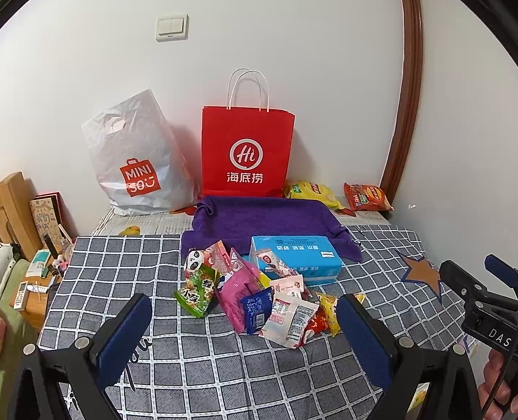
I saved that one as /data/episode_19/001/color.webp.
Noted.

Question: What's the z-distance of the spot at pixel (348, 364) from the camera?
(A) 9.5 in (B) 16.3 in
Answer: A

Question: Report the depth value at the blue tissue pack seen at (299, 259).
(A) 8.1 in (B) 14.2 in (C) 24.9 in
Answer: B

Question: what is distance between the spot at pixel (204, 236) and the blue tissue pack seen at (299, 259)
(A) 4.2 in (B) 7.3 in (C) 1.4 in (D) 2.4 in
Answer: B

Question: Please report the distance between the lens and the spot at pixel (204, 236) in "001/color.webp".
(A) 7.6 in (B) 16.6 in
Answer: B

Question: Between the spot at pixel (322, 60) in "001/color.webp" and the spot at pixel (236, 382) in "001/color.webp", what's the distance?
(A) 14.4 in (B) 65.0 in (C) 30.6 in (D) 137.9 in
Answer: C

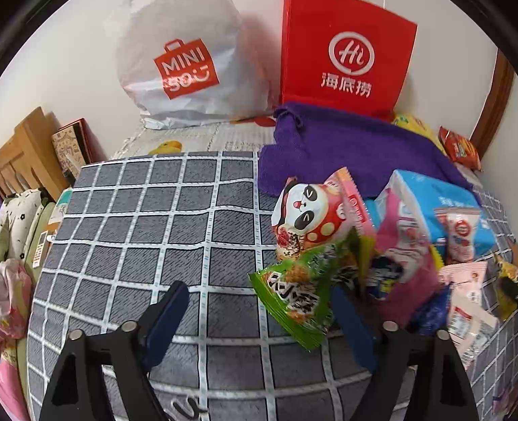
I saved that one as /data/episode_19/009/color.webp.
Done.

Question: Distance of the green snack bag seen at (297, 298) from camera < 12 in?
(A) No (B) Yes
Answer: B

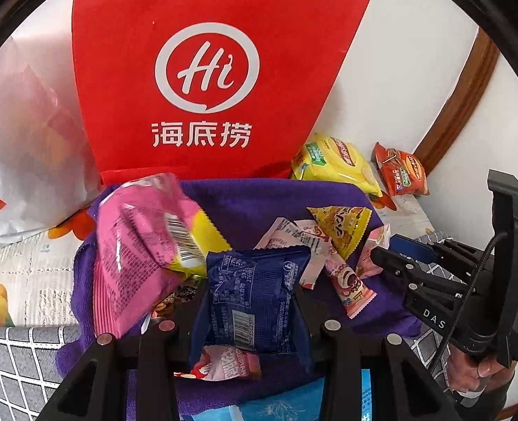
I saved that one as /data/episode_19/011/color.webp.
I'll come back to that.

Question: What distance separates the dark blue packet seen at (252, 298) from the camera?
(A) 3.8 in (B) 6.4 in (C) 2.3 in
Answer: A

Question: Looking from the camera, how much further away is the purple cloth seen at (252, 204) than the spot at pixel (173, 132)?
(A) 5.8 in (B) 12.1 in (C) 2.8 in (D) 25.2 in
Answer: C

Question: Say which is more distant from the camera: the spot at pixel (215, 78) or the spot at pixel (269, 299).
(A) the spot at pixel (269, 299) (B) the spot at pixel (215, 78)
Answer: B

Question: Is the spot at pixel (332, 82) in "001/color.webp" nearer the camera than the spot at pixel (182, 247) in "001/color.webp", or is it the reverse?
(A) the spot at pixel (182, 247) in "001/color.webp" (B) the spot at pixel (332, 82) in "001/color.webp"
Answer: A

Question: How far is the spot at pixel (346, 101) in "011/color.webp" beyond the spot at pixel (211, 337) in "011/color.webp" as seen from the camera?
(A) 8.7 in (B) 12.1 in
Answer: A

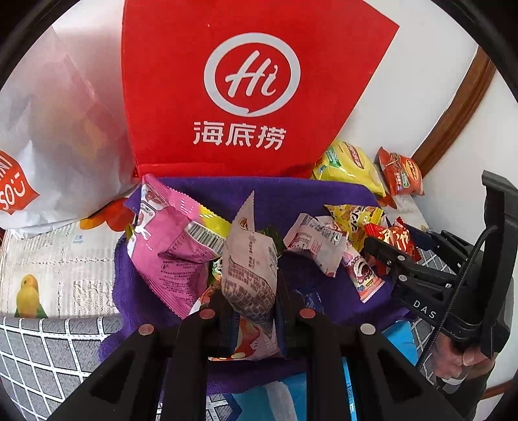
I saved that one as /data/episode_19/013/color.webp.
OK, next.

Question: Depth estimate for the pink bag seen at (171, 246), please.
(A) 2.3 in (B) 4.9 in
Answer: B

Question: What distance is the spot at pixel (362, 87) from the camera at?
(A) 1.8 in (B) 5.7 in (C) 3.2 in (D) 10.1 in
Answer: B

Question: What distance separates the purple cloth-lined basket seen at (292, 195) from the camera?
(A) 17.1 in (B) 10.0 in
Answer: B

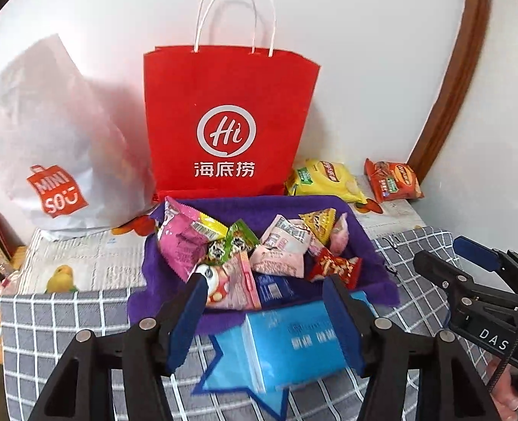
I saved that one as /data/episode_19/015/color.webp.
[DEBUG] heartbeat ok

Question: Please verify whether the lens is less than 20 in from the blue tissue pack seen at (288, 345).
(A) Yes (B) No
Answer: A

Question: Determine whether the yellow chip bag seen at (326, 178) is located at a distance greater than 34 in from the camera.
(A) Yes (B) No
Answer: B

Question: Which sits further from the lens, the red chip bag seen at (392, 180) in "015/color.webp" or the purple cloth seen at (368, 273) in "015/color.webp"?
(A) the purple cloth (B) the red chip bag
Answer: B

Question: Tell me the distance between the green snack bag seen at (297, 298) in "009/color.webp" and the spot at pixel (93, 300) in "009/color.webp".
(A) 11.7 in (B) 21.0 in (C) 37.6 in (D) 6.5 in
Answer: D

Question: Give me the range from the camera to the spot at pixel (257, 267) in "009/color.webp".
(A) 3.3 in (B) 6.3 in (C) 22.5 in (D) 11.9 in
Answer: B

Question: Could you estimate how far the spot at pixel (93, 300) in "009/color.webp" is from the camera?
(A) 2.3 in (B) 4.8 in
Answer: B

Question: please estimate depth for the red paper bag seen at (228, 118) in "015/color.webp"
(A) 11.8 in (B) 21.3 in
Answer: A

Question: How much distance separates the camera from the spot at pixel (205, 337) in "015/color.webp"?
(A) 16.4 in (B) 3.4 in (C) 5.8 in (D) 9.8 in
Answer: D

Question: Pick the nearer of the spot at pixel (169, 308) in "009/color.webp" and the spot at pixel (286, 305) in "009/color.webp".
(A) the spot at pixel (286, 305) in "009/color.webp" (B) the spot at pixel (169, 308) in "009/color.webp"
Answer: B

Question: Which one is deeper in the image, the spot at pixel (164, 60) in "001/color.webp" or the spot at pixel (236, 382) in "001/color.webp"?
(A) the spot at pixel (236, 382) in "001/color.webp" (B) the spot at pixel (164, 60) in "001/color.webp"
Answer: B

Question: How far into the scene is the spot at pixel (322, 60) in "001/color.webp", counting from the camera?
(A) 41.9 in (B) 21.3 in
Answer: B

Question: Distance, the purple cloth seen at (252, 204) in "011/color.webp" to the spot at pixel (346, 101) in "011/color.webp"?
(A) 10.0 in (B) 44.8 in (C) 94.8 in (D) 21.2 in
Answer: A

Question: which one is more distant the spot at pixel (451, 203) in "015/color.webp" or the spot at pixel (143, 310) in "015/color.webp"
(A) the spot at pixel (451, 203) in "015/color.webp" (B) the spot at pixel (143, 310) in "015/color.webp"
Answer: A

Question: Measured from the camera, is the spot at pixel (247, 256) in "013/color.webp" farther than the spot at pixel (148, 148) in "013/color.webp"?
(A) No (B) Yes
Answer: A

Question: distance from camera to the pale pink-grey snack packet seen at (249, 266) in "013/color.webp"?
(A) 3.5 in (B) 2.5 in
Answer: A

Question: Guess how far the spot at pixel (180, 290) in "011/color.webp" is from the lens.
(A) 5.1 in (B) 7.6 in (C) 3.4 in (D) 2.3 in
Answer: A

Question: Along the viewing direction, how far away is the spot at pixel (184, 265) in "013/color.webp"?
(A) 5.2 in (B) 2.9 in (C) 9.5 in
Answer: A

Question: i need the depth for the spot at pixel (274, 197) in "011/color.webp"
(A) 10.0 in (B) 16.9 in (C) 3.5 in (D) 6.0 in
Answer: A

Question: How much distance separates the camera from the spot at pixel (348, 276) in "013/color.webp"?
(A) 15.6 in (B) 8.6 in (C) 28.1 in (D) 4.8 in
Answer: B

